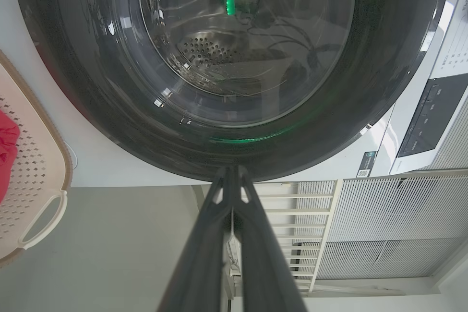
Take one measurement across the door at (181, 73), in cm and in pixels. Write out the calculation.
Physical size ≈ 48.4 cm
Edge pixels: (51, 73), (414, 73)
Apparent size = 414 - 51 = 363 px
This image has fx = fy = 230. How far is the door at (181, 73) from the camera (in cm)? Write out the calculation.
Distance = focal length · physical size / apparent size = 230 · 48.4 / 363 = 30.7 cm
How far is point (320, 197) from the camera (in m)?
1.807
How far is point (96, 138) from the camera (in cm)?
44.7
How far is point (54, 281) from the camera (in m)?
0.556
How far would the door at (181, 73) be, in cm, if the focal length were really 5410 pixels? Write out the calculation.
Distance = focal length · physical size / apparent size = 5410 · 48.4 / 363 = 721.3 cm
